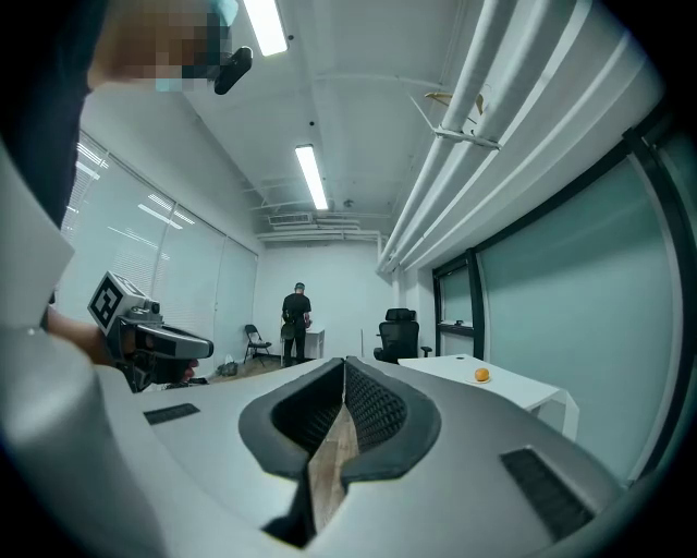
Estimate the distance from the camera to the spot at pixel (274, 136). About 181 cm
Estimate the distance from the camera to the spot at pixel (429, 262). About 215 cm
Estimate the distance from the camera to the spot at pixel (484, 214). About 103 cm
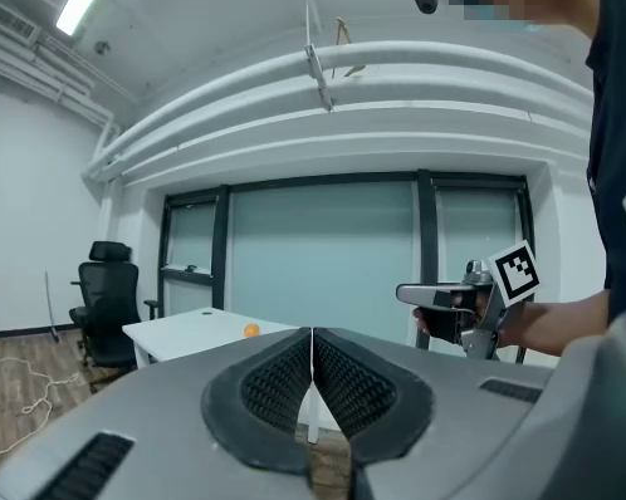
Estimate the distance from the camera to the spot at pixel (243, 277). About 166 cm
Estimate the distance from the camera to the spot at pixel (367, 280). About 138 cm
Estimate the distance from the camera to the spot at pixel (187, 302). About 183 cm
